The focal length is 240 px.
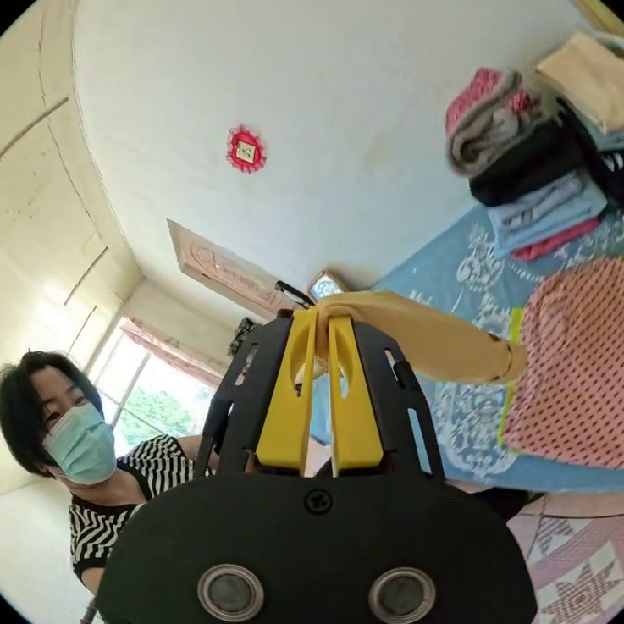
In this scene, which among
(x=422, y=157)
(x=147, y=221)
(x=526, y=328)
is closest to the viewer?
(x=526, y=328)

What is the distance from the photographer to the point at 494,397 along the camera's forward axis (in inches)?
21.18

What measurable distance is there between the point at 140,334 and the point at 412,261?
460.8 centimetres

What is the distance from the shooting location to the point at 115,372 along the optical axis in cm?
360.5

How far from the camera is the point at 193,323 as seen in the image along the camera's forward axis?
13.599 ft

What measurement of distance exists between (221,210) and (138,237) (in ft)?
6.793

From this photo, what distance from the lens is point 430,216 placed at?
124.1 centimetres

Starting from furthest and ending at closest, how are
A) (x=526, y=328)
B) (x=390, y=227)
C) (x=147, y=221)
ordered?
(x=147, y=221), (x=390, y=227), (x=526, y=328)

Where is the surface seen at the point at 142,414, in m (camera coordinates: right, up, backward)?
(-3.266, -1.917, -3.606)

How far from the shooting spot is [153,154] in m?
1.488

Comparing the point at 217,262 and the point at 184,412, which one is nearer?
the point at 217,262

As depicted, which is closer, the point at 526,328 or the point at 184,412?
the point at 526,328

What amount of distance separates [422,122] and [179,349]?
4.580 metres

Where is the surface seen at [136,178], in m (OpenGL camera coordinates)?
(-1.785, 1.364, -1.800)

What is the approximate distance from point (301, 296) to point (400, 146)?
5.811ft

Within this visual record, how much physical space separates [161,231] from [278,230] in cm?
176.0

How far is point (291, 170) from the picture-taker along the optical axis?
1334 millimetres

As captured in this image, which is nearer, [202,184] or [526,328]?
[526,328]

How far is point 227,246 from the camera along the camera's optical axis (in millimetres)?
2296

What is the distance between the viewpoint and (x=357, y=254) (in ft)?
5.711

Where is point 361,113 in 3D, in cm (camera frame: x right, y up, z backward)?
(23.0, 97.8, -90.7)

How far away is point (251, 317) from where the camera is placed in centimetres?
371.7

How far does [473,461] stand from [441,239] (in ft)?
3.910
